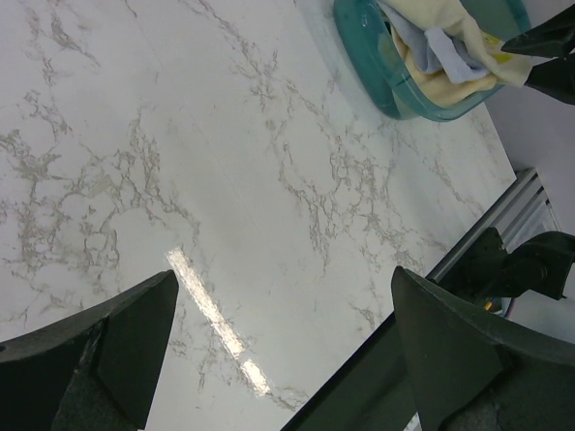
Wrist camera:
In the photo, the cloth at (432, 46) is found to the right of the gripper.
